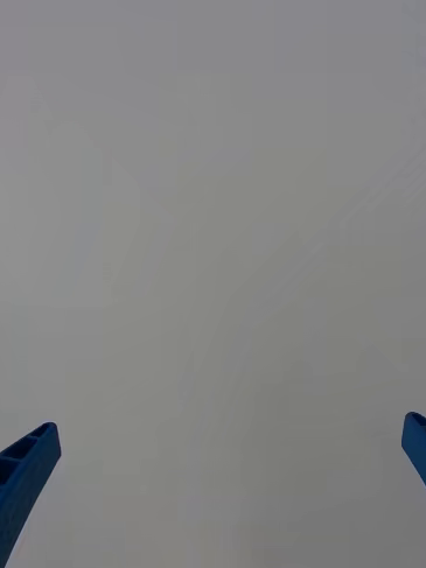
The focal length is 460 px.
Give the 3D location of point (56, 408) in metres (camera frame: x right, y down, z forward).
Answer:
(-0.113, 0.091, 0.334)

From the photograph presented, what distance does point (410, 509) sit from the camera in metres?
0.21

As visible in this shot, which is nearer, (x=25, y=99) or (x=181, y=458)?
(x=181, y=458)

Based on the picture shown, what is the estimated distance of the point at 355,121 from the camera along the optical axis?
239 mm

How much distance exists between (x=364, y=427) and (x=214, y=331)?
0.324ft

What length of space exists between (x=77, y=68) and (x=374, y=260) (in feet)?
0.78

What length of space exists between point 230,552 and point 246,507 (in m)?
0.03

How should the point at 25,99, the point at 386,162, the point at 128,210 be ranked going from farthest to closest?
the point at 25,99
the point at 128,210
the point at 386,162

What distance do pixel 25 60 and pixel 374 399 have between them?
0.33 metres

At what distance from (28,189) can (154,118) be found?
0.12 metres

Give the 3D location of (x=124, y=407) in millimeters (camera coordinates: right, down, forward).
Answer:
(-58, 82, 301)

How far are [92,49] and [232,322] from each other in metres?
0.21

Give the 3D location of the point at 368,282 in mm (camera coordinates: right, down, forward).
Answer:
(80, 0, 232)

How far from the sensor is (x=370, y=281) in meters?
0.23

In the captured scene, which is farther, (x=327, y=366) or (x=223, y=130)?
(x=223, y=130)

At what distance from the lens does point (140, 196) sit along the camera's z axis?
30.0 cm

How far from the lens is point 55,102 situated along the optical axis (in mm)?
329

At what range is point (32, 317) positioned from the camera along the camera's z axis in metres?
0.35

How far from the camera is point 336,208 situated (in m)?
0.24

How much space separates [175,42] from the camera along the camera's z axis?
28.6cm

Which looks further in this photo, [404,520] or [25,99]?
[25,99]

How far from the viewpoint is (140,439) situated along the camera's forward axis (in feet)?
0.96

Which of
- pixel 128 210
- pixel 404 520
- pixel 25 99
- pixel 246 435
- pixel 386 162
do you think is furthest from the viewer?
pixel 25 99
